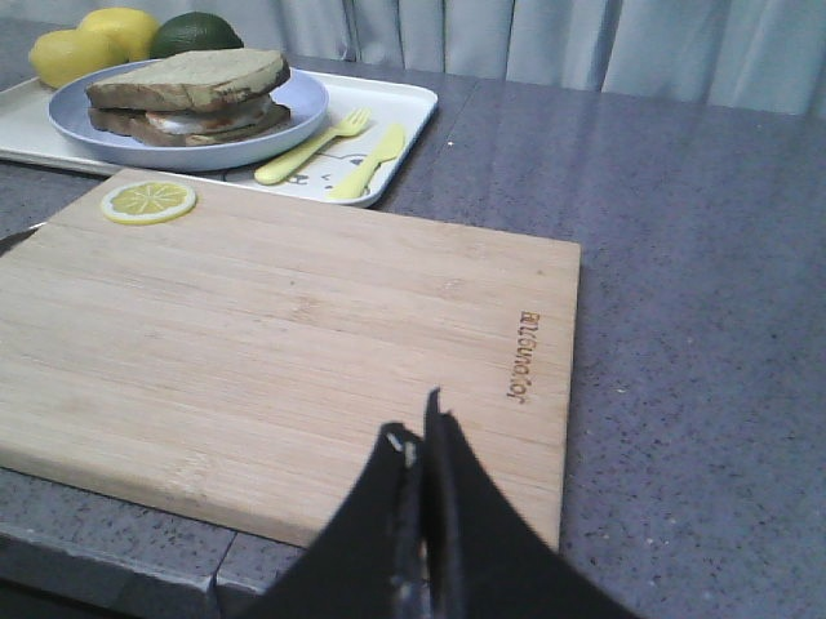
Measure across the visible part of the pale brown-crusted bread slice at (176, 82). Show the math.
Actual size ≈ 16.3 cm
Edge pixels: (86, 87), (287, 76)
Size in the image = √((287 − 86)² + (87 − 76)²) = 201 px
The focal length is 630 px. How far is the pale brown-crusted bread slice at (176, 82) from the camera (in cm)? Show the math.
Depth = focal length × actual size / size in the image = 630 × 16.3 / 201 = 51.1 cm
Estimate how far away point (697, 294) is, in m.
0.399
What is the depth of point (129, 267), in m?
0.367
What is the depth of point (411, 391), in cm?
29.5
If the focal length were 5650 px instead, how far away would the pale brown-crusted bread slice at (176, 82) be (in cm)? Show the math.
Depth = focal length × actual size / size in the image = 5650 × 16.3 / 201 = 458.2 cm
